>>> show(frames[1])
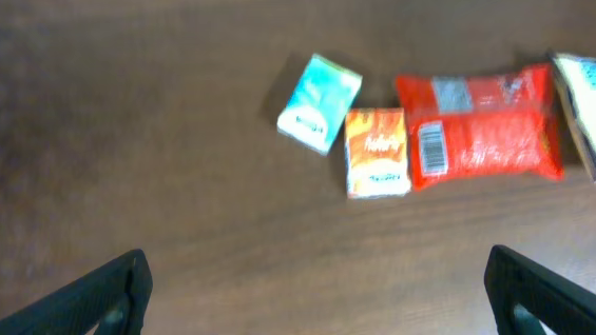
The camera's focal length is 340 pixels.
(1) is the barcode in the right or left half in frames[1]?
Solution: right
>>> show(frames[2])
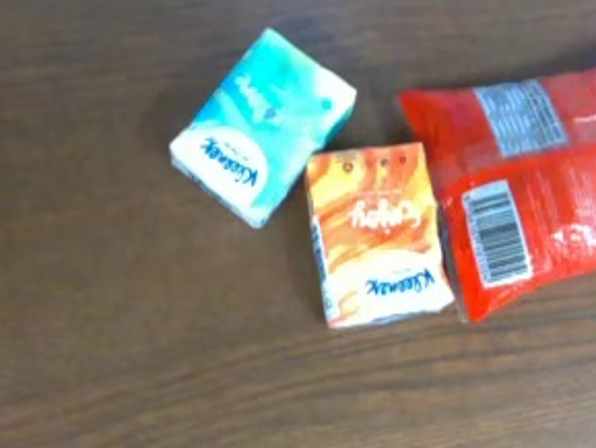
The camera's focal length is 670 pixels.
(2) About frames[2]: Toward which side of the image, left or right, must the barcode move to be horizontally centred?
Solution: left
